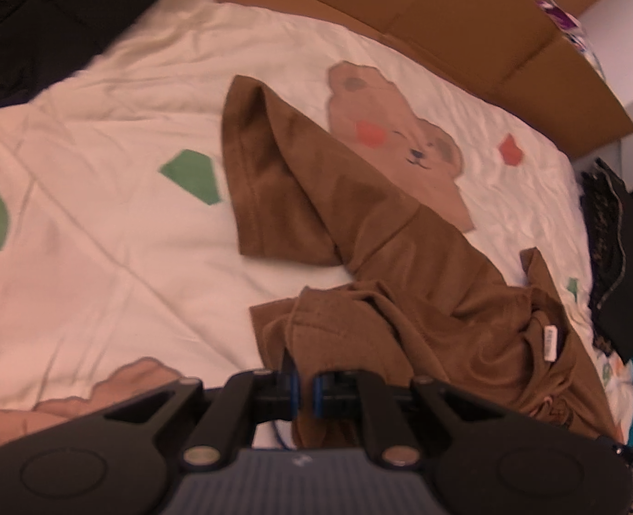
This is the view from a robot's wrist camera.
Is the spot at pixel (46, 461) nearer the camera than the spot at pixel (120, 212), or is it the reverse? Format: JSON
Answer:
{"value": "spot at pixel (46, 461)"}
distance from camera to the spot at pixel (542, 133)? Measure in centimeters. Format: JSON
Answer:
{"value_cm": 51.0}
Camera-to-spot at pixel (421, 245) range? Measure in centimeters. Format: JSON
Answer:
{"value_cm": 27.8}
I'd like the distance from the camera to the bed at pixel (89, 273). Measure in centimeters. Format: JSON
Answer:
{"value_cm": 21.5}
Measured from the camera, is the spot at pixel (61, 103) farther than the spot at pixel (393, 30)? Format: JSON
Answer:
{"value": false}
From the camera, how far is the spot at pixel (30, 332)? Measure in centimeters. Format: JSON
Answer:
{"value_cm": 18.7}
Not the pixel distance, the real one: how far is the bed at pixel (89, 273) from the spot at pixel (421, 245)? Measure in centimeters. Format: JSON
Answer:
{"value_cm": 26.8}
